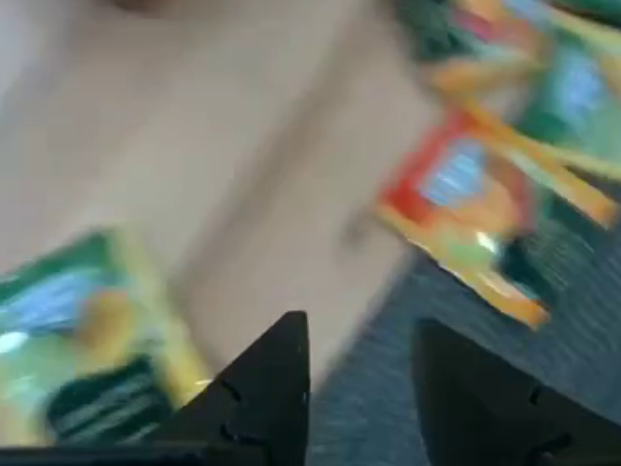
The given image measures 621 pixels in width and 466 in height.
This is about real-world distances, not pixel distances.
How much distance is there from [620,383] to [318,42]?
0.597 feet

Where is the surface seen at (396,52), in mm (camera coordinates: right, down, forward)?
(37, -78, 235)

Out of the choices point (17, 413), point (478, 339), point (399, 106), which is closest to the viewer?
point (17, 413)

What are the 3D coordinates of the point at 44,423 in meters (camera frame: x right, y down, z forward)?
(-0.089, 0.064, 0.180)

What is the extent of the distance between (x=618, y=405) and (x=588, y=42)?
0.155 m

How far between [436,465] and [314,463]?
104mm

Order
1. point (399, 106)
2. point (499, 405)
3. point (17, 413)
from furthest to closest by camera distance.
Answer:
point (399, 106) → point (17, 413) → point (499, 405)

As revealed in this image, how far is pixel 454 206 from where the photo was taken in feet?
0.701

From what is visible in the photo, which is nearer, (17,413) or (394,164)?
(17,413)

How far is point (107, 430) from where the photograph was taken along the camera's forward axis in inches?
7.09

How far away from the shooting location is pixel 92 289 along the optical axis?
19.4cm

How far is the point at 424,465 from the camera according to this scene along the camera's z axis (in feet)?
0.613

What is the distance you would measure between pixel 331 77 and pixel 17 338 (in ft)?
0.512

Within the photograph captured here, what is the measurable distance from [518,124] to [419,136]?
0.042m

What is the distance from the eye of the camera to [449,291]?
0.205 m

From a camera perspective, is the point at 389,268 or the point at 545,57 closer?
the point at 389,268

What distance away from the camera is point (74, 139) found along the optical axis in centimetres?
21.3

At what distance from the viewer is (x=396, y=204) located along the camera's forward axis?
21.2cm

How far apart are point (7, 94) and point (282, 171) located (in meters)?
0.114

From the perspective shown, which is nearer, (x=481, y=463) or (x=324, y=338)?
(x=481, y=463)

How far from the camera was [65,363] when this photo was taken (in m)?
0.186

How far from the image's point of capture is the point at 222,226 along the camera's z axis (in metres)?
0.207

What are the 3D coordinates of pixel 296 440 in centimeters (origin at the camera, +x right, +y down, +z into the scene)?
(-0.2, 3.2, 8.2)
